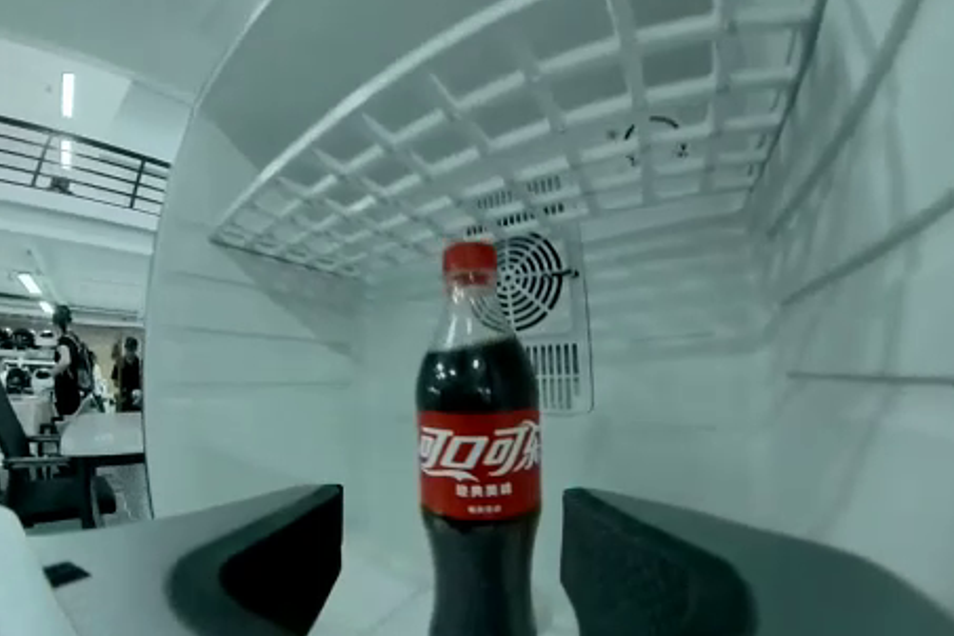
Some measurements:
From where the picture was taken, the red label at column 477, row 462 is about 0.131 m away.
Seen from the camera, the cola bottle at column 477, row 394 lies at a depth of 0.136 m.
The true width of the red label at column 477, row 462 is 0.055 m.
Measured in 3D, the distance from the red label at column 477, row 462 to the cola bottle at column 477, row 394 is 0.029 m.
